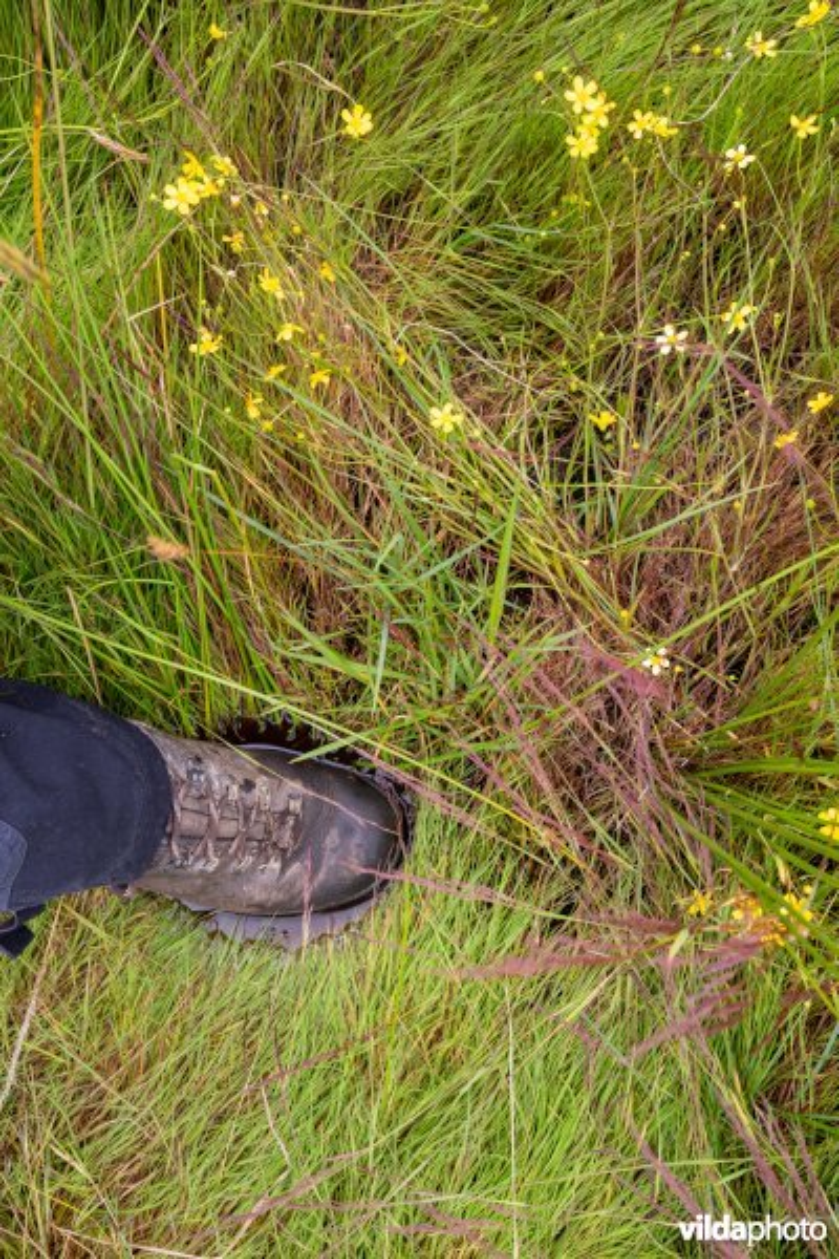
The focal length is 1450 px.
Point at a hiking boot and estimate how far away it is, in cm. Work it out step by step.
Location: (271, 829)
Edges: (168, 821), (405, 842)
Size in pixels = √((405 - 168)² + (842 - 821)²) = 238 px
Real size ≈ 17.0 cm
Depth = focal length · real size / size in pixels = 1450 · 17.0 / 238 = 103.6 cm
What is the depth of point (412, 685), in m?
1.02
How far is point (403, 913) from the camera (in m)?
1.02
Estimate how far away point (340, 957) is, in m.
1.05
